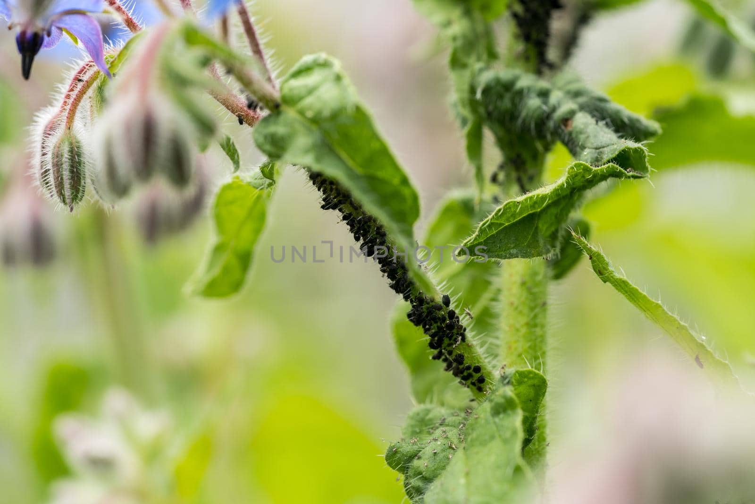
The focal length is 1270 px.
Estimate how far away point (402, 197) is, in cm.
18.0
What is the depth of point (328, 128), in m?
0.177
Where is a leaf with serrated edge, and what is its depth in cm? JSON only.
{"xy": [338, 143], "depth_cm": 17.7}
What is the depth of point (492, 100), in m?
0.223
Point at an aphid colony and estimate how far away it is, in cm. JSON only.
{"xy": [404, 285], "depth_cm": 20.0}
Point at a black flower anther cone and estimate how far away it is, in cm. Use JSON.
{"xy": [28, 49], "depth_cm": 19.7}
